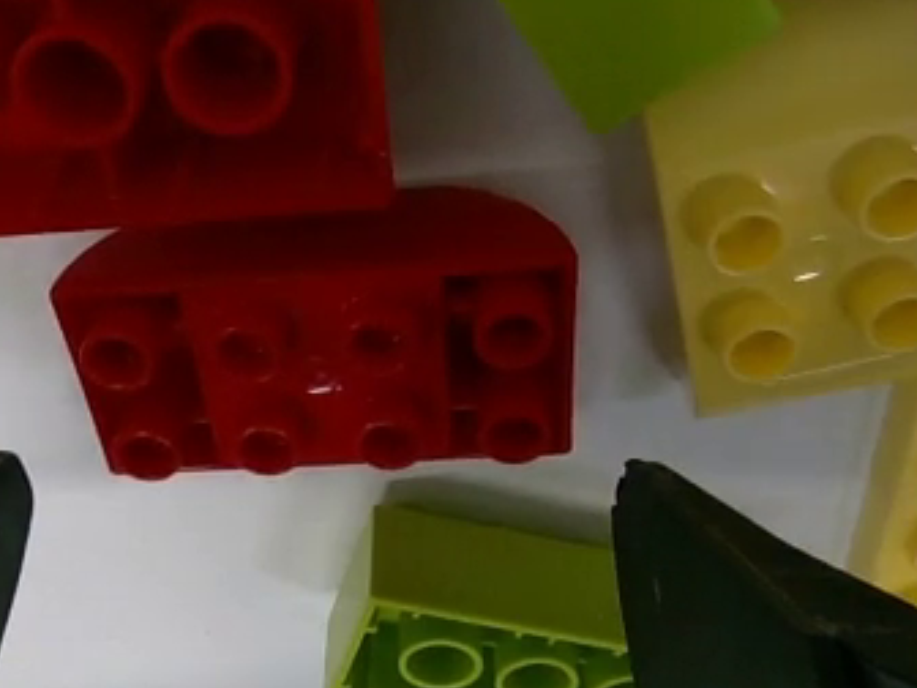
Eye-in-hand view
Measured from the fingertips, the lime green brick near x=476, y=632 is 0.04 metres away.
